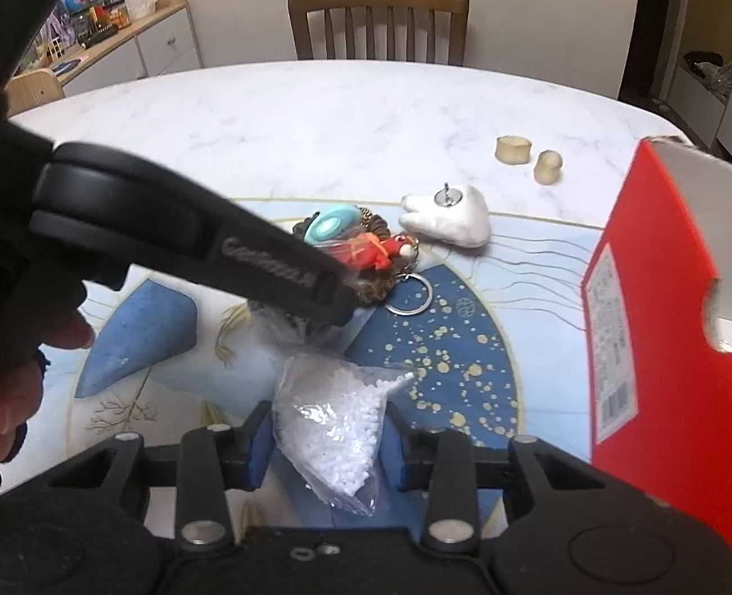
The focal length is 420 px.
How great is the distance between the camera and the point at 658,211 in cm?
14.6

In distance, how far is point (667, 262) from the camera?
13.7 centimetres

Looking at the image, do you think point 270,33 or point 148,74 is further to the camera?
point 270,33

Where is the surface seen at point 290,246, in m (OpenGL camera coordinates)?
(-0.017, 0.012, -0.093)

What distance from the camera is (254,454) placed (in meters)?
0.10

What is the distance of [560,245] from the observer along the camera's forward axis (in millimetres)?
268

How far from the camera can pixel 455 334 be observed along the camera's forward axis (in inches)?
8.84

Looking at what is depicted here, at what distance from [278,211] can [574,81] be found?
46.57 inches

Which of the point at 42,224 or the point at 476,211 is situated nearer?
the point at 42,224

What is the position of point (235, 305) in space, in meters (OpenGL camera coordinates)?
(-0.077, -0.004, -0.240)

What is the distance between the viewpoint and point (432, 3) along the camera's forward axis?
2.806 feet

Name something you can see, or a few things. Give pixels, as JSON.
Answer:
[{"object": "key ring", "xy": [409, 295]}]

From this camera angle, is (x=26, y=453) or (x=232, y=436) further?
(x=26, y=453)

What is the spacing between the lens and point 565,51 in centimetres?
96.8

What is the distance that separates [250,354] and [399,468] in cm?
14.0

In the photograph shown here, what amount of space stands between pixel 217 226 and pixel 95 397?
0.19 metres

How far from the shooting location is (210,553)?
4.9 centimetres

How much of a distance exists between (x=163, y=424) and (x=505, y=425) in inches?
6.78
